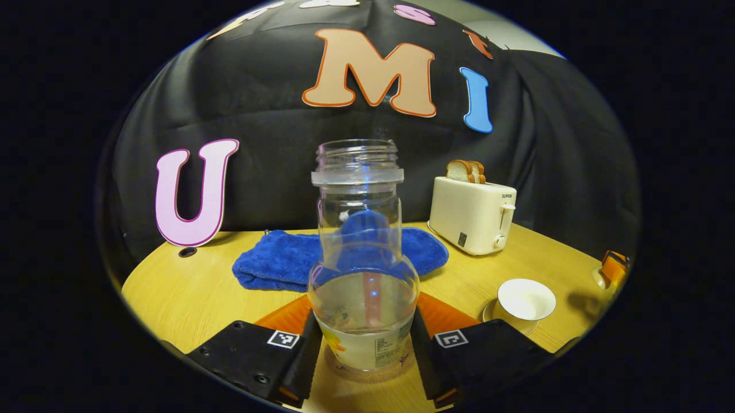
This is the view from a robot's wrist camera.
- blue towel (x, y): (287, 264)
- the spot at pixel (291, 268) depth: 23 cm
